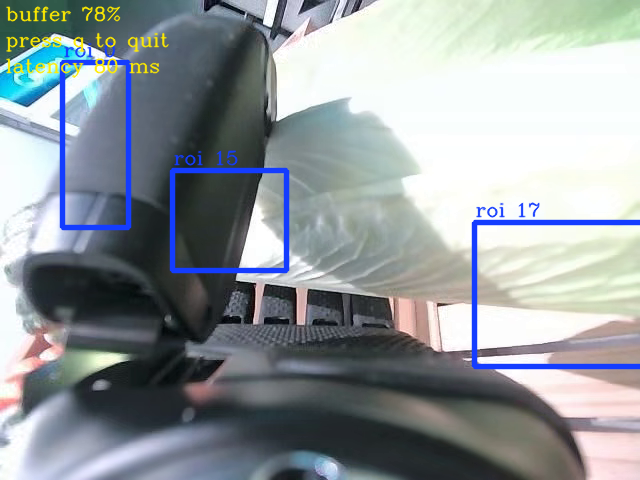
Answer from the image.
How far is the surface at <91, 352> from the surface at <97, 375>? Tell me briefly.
About 0.004 metres, straight-line.
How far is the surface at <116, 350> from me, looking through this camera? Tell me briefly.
Approximately 0.049 metres.
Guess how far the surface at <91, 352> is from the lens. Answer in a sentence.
I'd say 0.049 metres.
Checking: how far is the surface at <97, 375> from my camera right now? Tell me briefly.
Estimated at 0.049 metres.
